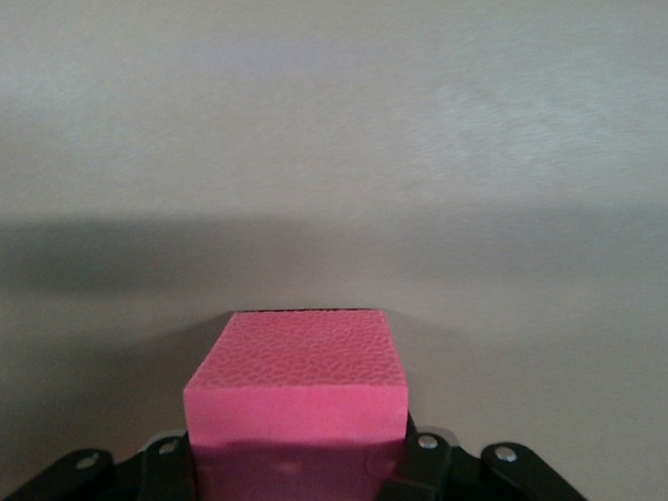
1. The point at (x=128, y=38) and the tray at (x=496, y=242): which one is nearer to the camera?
not in the image
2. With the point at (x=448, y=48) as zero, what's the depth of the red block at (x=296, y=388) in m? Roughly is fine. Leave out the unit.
-0.05
